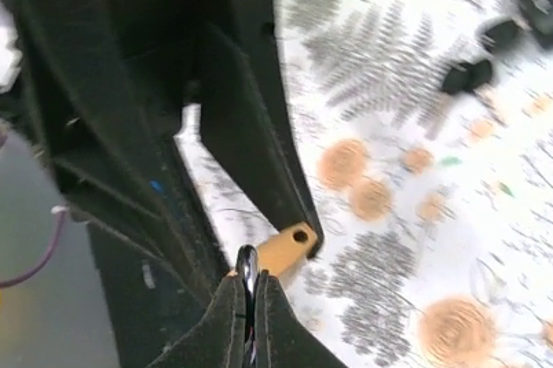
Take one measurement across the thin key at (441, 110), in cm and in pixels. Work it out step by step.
Physical size ~ 5.4 cm
Edge pixels: (428, 138), (466, 62)
Apparent size = sqrt((466 - 428)**2 + (138 - 62)**2) = 85 px
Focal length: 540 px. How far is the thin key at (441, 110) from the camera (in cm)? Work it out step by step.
Distance = focal length * physical size / apparent size = 540 * 5.4 / 85 = 34.3 cm
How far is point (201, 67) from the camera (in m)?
0.202
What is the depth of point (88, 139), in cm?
19.0
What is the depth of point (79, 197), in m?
0.203
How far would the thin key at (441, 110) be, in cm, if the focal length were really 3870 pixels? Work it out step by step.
Distance = focal length * physical size / apparent size = 3870 * 5.4 / 85 = 245.9 cm
